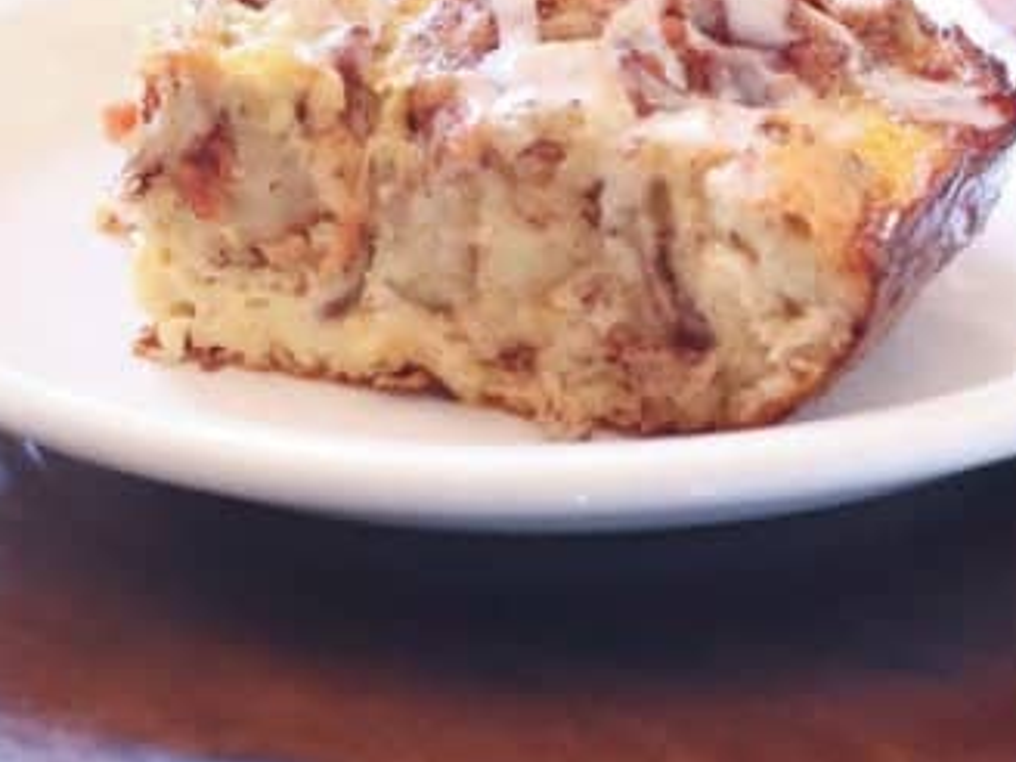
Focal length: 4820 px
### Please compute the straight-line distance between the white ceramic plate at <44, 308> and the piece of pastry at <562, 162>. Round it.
about 7 cm

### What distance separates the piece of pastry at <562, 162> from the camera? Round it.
about 53 cm

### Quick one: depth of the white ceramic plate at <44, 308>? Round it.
about 56 cm

